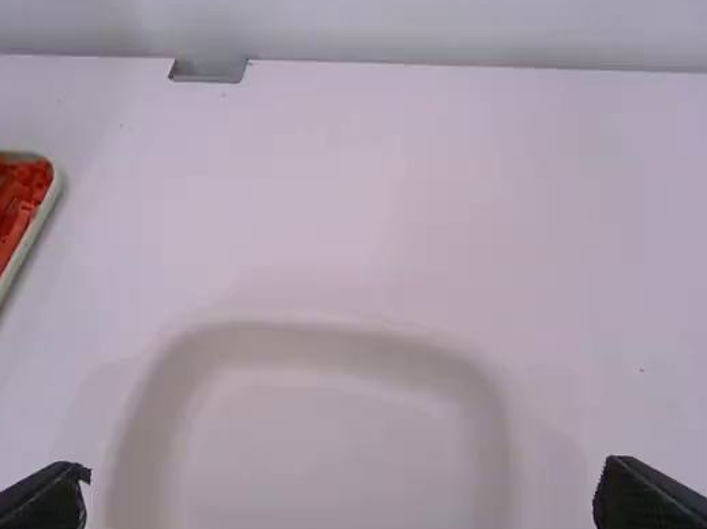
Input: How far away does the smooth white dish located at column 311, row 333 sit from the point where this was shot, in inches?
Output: 11.1 inches
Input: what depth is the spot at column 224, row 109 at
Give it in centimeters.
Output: 43.4 centimeters
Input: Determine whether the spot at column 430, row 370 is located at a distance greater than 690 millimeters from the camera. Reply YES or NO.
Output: NO
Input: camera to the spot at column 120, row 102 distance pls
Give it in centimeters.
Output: 44.3 centimeters
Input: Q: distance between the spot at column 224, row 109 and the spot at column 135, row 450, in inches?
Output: 11.1 inches
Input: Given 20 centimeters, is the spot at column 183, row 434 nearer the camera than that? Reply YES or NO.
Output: NO
